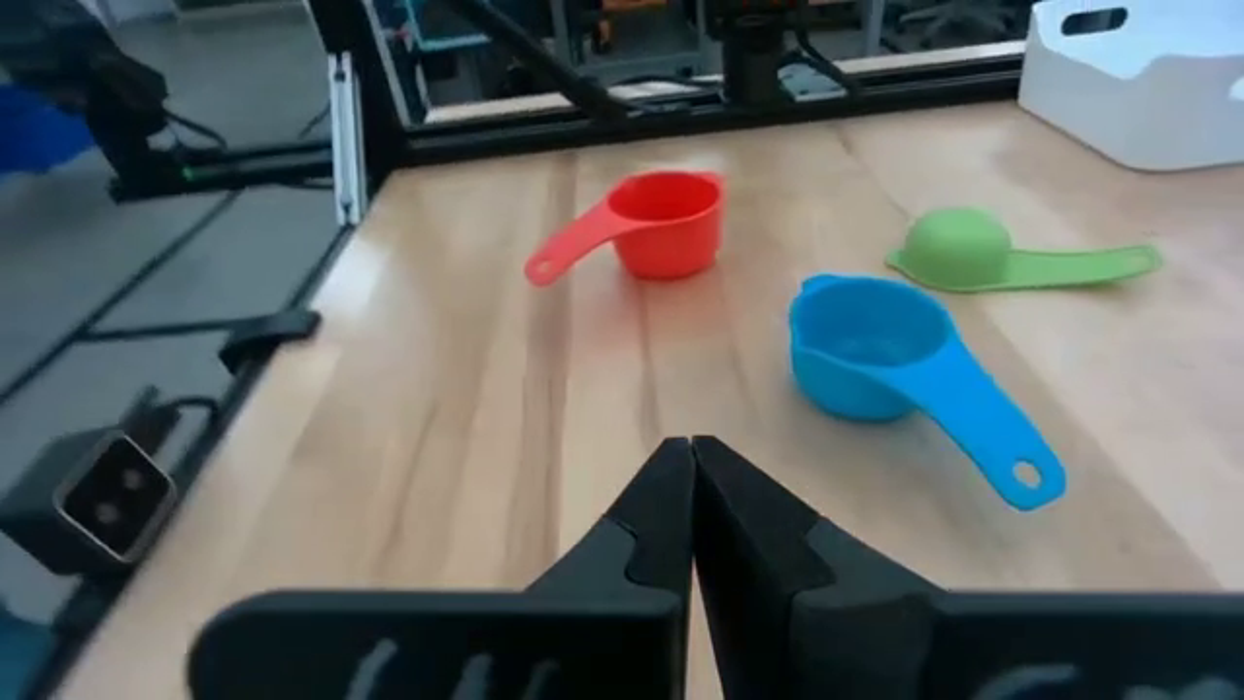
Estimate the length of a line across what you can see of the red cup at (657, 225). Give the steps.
Real size ~ 9.9 cm
Edges: (556, 230), (721, 222)
Size in pixels = sqrt((721 - 556)**2 + (230 - 222)**2) = 165 px
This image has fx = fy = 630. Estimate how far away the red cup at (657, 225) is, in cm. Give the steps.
Depth = focal length * real size / size in pixels = 630 * 9.9 / 165 = 37.8 cm
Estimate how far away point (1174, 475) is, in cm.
24.9
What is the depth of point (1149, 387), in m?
0.286
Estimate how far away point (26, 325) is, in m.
2.045
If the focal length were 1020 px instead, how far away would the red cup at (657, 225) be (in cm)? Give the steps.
Depth = focal length * real size / size in pixels = 1020 * 9.9 / 165 = 61.2 cm
